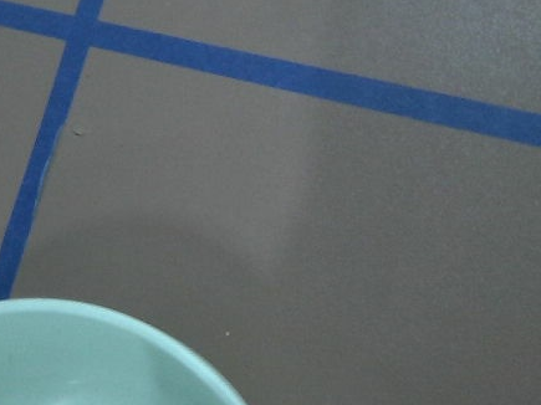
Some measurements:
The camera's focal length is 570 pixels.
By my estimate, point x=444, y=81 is 19.1 cm from the camera.
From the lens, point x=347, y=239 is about 18.9 cm away.
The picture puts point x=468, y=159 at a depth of 18.6 cm.
